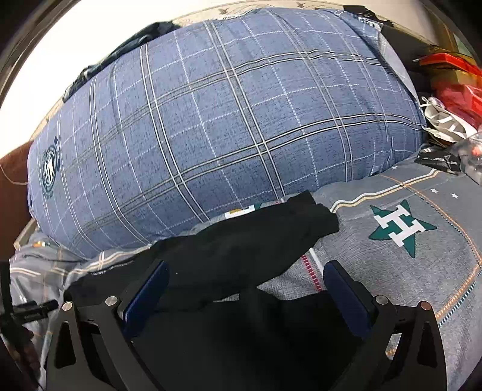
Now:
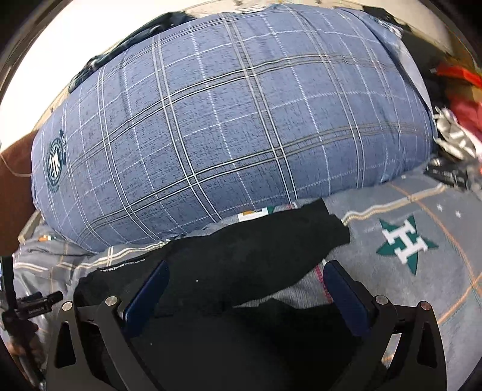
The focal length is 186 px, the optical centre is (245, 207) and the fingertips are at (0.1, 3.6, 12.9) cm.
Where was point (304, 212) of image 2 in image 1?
[290, 204]
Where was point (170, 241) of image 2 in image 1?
[156, 242]
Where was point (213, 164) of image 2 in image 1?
[197, 162]
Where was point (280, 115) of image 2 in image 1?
[262, 112]
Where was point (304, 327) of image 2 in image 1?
[292, 320]
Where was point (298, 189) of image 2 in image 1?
[285, 184]
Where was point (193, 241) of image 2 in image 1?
[182, 240]
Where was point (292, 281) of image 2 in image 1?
[277, 273]
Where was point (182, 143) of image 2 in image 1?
[167, 144]
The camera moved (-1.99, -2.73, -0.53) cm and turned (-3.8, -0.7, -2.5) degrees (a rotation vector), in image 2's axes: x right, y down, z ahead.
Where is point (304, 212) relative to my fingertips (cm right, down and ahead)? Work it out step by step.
In image 1: (290, 204)
Lens distortion: small
With the camera's turn undone = (290, 204) rotated by (3.8, 0.7, 2.5) degrees = (293, 194)
Disparity in y = 194 - 212 = -18 px
Pixels from centre = 194 - 207 = -13 px
Depth = (focal length * move down - pixels from centre * move ahead) / disparity = (186 * (-2.73) - (-13) * (-0.53)) / (-18) = (-507.78 - 6.89) / (-18) = -514.67 / (-18) = 28.6 cm
Right of the camera ≈ 9.4 cm
Down from the camera ≈ 0.9 cm
From the fingertips = (right, down, depth) - fingertips = (9.4, 0.9, 28.6) - (0.1, 3.6, 12.9) = (9.3, -2.7, 15.7) cm
Would the fingertips close on that exact spot? no
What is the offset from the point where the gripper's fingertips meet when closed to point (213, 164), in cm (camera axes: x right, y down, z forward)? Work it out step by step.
In image 1: (197, 162)
Lens distortion: small
With the camera's turn undone = (197, 162) rotated by (3.8, 0.7, 2.5) degrees = (201, 147)
Disparity in y = 147 - 164 = -17 px
Pixels from centre = 147 - 207 = -60 px
Depth = (focal length * move down - pixels from centre * move ahead) / disparity = (186 * (-2.73) - (-60) * (-0.53)) / (-17) = (-507.78 - 31.8) / (-17) = -539.58 / (-17) = 31.7 cm
Right of the camera ≈ -5.7 cm
Down from the camera ≈ -7.6 cm
From the fingertips = (right, down, depth) - fingertips = (-5.7, -7.6, 31.7) - (0.1, 3.6, 12.9) = (-5.8, -11.2, 18.8) cm
Would the fingertips close on that exact spot? no
